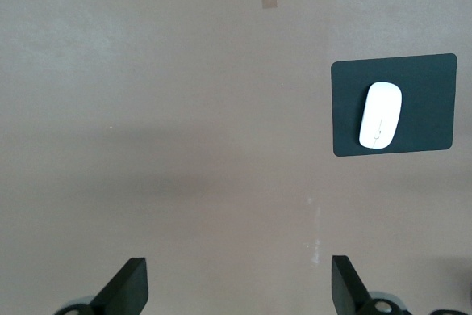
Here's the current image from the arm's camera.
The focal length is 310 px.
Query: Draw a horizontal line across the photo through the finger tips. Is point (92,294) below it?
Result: Yes.
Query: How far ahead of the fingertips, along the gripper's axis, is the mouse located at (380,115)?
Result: Roughly 0.359 m.
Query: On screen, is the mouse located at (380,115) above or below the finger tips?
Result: Above.
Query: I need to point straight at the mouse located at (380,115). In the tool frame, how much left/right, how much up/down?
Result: 0.207 m to the right / 0.079 m up.
